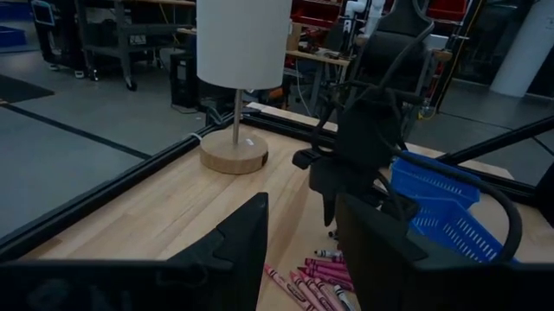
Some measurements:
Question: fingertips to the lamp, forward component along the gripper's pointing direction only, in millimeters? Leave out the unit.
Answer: 368

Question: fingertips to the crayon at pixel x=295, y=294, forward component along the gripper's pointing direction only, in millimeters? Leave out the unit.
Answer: 160

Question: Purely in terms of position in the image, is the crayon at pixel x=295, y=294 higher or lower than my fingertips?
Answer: lower

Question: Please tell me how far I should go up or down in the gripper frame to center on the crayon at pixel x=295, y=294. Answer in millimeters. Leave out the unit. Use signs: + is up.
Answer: -210

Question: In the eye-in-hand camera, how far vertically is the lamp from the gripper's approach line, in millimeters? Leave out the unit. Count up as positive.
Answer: 100

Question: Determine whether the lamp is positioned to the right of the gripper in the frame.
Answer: no

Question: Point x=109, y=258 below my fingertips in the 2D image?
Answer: yes

